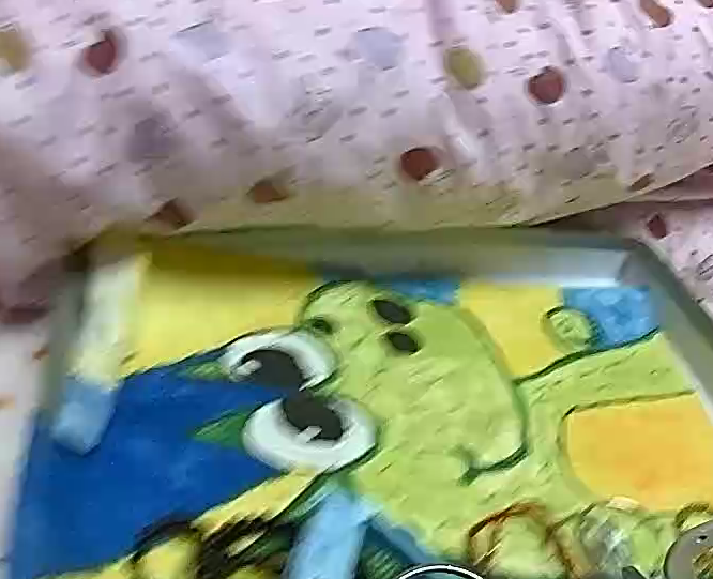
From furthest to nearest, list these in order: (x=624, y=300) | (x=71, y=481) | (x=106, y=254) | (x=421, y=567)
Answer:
(x=624, y=300) → (x=106, y=254) → (x=71, y=481) → (x=421, y=567)

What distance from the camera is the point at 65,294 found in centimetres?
28.0

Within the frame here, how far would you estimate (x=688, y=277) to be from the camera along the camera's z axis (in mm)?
430

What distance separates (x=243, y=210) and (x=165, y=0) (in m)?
0.098

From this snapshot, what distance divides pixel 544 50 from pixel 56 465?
0.870ft

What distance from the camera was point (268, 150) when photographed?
0.254 metres

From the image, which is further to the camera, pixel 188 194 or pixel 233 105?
pixel 188 194

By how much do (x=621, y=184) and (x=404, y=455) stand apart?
0.596 ft

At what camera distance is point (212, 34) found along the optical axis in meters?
0.238

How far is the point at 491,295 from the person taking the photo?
0.377 m

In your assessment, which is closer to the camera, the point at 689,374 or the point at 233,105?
the point at 233,105

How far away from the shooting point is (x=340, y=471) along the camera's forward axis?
0.857ft

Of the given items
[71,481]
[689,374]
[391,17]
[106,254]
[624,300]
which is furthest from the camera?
[624,300]

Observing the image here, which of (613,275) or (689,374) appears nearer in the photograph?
(689,374)

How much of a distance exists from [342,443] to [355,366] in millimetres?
50

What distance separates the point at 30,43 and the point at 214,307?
16.0cm

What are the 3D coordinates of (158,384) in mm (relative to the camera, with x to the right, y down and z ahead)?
(-88, 40, 284)

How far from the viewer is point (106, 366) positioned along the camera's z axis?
0.274 metres

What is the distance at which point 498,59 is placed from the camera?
0.911 feet

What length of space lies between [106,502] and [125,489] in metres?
0.011

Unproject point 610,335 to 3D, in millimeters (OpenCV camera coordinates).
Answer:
(151, 23, 372)

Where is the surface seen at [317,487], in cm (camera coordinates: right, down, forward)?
(-1.6, 7.9, 25.4)

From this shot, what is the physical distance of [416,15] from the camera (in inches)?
10.57
